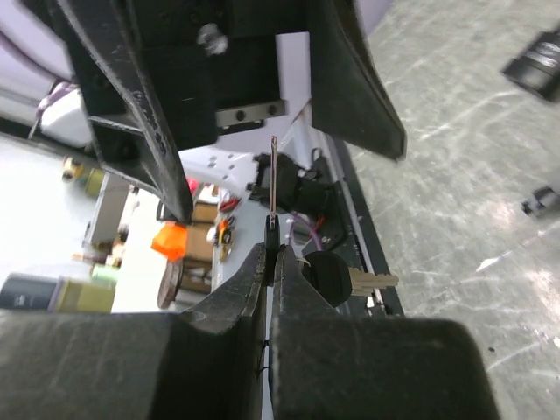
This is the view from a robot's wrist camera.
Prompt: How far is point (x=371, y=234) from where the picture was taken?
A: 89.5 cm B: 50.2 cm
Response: B

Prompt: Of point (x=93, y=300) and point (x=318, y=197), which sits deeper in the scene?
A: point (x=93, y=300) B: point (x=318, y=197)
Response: A

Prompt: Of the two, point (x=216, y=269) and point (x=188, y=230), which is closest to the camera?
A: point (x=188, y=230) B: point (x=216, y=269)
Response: B

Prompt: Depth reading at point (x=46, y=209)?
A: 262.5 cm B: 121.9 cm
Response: A

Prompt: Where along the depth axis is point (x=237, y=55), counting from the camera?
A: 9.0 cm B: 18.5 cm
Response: B

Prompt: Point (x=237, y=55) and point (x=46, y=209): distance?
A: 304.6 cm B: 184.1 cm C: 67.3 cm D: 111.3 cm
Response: A

